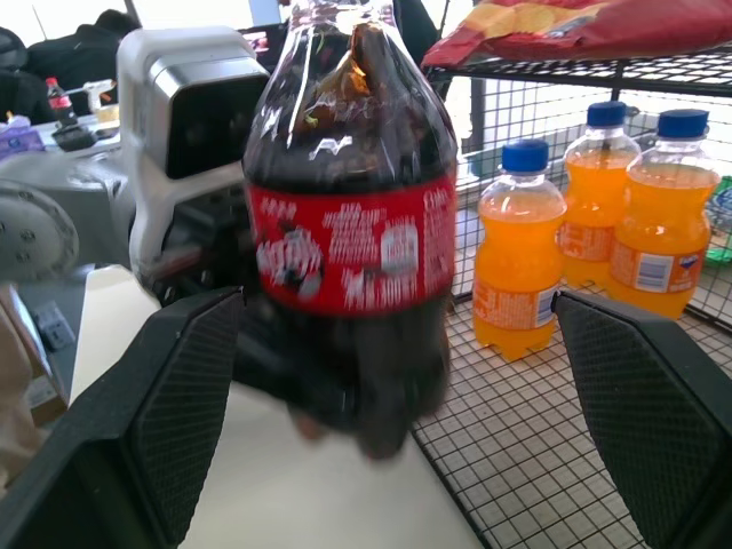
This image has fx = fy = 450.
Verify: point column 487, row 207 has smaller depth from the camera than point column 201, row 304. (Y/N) N.
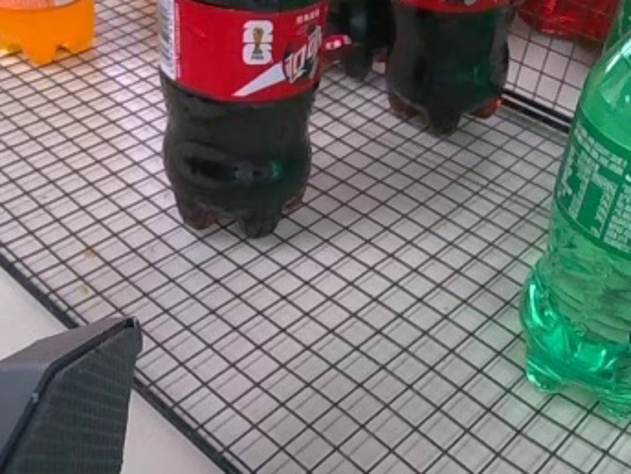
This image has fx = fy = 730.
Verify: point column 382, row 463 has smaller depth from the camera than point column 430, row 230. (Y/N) Y.
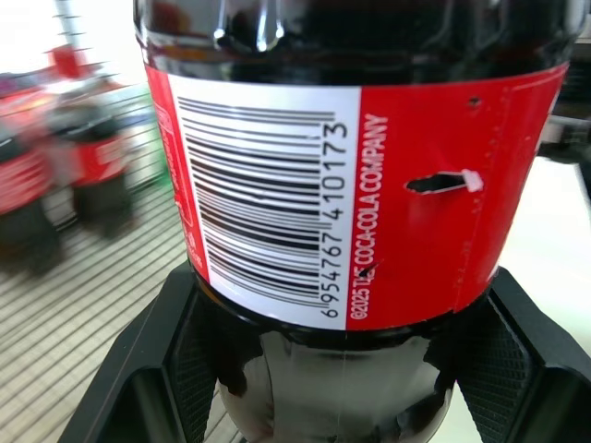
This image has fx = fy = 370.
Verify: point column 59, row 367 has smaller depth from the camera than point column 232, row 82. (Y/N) N.
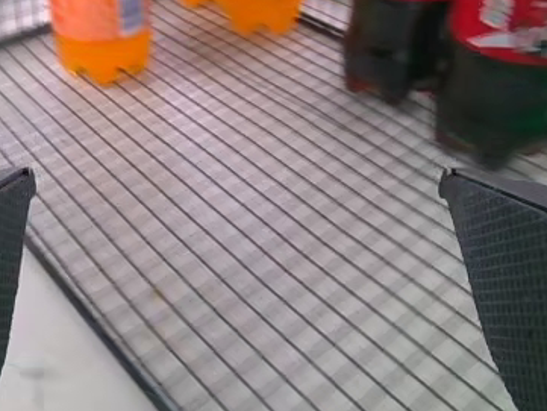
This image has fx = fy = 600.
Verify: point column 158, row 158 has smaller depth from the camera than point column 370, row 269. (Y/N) N.
